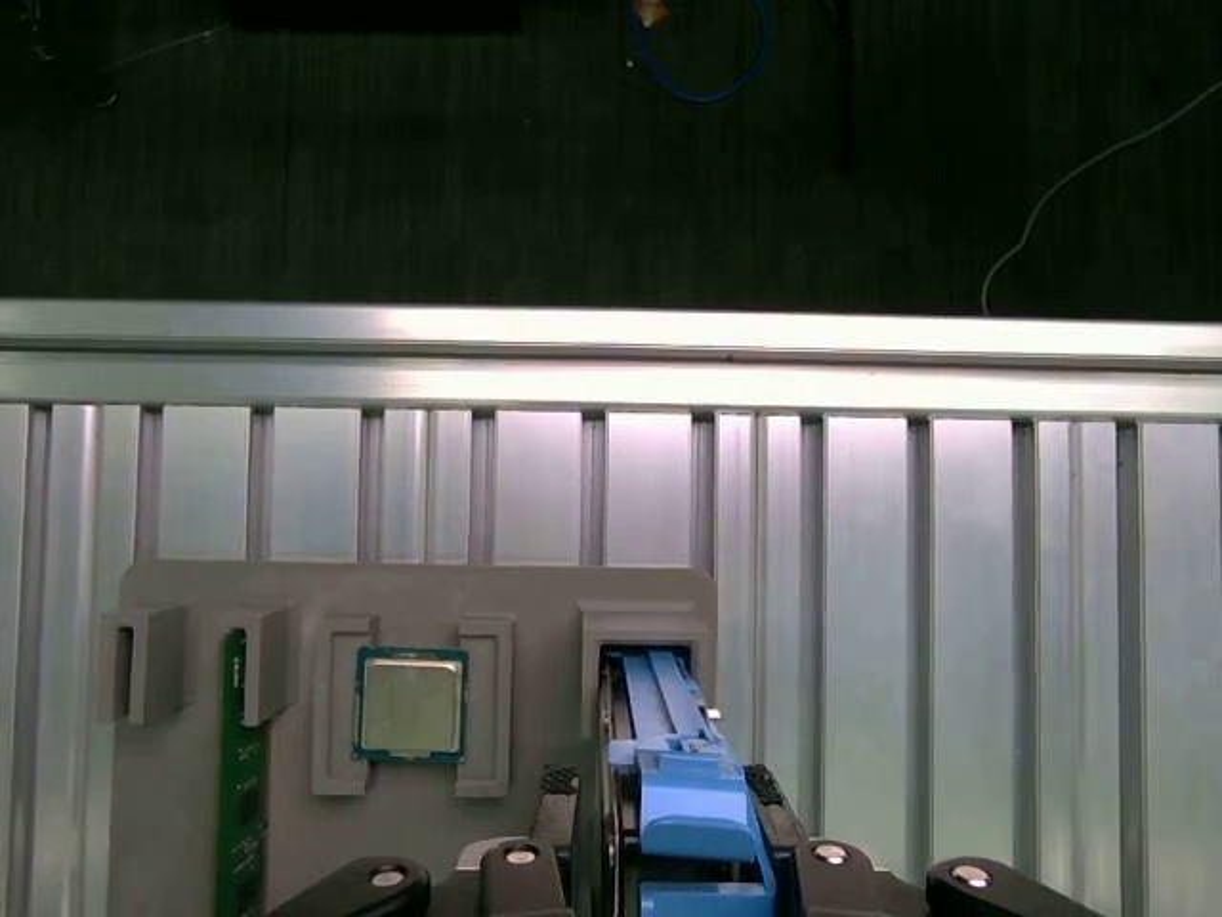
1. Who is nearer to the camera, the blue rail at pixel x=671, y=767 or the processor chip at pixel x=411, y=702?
The blue rail is closest.
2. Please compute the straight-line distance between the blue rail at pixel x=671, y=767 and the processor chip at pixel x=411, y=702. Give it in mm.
roughly 136 mm
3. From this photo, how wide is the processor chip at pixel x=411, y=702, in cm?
Around 3.6 cm, I'd say.
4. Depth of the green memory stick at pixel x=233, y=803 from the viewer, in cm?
Depth: 23.9 cm.
